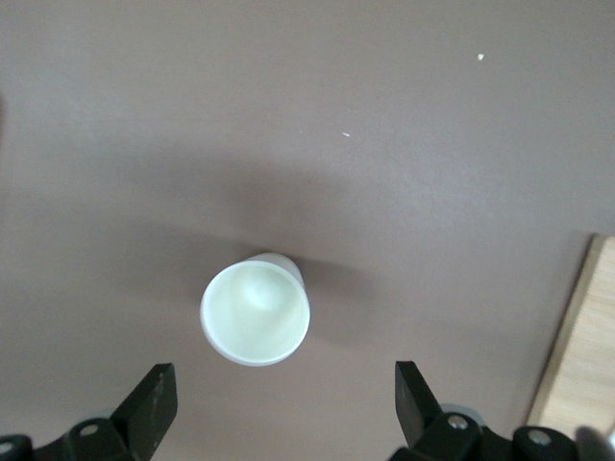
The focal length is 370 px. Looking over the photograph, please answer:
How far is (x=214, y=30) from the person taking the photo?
0.316 m

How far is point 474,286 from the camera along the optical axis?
327 mm

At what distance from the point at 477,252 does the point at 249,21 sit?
27.9 cm

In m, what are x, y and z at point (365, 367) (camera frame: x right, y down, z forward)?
(0.051, 0.125, 0.343)

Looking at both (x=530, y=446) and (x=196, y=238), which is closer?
(x=530, y=446)

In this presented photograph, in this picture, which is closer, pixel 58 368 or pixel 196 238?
pixel 196 238

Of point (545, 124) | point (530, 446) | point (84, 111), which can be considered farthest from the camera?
point (84, 111)

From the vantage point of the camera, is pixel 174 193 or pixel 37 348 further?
pixel 37 348

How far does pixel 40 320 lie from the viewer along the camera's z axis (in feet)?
1.181

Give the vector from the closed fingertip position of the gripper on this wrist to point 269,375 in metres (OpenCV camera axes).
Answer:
(-0.027, 0.076, 0.187)

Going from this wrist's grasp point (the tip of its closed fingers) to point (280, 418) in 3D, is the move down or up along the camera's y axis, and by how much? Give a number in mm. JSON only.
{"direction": "down", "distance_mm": 119}

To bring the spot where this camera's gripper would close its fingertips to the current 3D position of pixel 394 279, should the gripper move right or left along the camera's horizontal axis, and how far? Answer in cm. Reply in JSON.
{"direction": "right", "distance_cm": 8.6}

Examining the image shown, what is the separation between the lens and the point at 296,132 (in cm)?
32.2

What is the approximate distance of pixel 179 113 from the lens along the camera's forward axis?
327 mm

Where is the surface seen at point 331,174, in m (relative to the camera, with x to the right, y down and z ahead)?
(0.018, -0.050, 0.324)

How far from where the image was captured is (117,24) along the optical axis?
12.64 inches

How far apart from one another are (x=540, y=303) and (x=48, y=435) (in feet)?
1.616

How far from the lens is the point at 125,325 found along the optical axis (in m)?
0.355

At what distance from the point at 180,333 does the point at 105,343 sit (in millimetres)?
77

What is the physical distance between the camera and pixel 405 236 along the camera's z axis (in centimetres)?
32.6

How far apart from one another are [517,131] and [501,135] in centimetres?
1.4

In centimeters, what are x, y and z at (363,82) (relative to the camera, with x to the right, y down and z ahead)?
(4.5, -12.7, 31.3)

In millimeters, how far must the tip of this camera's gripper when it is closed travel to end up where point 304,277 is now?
175

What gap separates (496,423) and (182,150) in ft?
1.247

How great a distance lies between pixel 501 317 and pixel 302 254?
18.6 cm

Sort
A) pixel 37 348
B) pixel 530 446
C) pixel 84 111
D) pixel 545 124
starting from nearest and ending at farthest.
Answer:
pixel 530 446 → pixel 545 124 → pixel 84 111 → pixel 37 348

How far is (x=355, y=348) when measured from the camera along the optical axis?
0.342m
